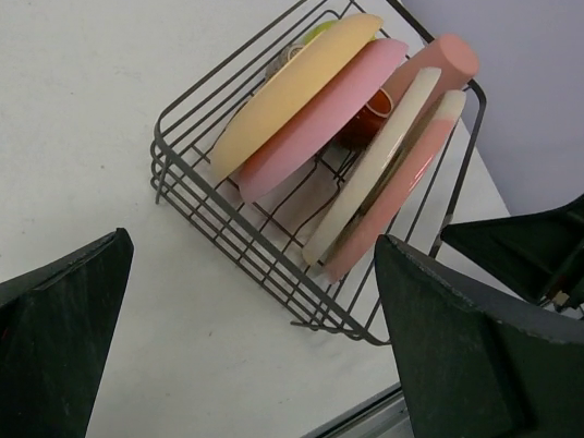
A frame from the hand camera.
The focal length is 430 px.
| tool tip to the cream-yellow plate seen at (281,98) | 164 millimetres. |
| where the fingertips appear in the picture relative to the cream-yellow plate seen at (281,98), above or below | Below. |
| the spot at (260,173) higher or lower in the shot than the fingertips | Higher. |
